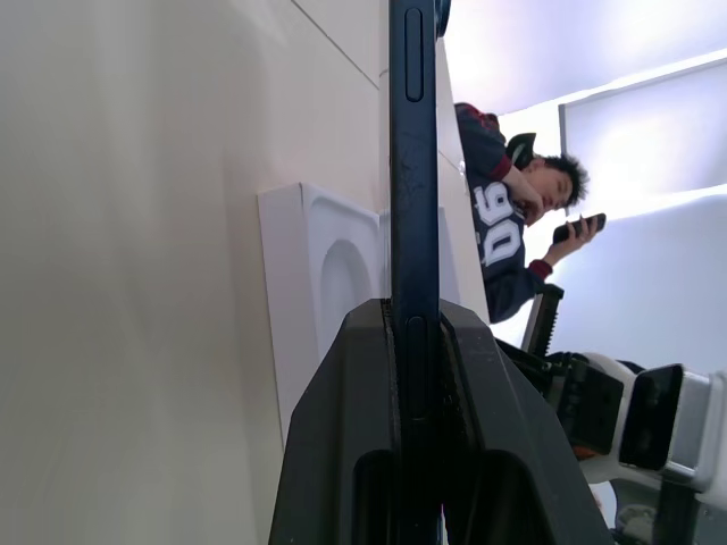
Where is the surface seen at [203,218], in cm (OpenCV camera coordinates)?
(-6.2, -2.2, 17.3)

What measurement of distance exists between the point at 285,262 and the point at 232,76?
0.295ft

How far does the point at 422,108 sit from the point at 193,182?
0.117m

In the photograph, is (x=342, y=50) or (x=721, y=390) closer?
(x=721, y=390)

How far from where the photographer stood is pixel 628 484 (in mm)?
245

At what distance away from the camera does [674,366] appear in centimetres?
17.9

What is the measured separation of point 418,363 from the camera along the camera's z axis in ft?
0.248

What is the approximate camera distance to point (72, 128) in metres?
0.127

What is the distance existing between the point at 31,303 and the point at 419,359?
9.9 centimetres

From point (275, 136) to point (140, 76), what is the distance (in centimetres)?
8.0

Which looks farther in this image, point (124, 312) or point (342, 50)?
point (342, 50)

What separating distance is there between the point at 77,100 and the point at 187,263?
6.1 centimetres

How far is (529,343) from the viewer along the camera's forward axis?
0.803 feet

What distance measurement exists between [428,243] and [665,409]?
0.155 m

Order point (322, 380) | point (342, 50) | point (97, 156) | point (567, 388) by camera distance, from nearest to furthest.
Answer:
1. point (322, 380)
2. point (97, 156)
3. point (567, 388)
4. point (342, 50)

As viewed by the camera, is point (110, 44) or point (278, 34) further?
point (278, 34)

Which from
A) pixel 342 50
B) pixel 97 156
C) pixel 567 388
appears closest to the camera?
pixel 97 156

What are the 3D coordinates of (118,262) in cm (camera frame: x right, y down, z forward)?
(-7.5, -0.4, 13.6)

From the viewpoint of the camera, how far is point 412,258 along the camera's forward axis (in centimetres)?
8.0

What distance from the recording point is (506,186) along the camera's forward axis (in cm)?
131.5

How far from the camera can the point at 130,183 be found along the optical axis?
0.478 ft

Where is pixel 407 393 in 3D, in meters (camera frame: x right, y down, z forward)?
(0.007, 0.020, 0.075)

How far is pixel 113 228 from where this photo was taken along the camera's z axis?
0.136 m
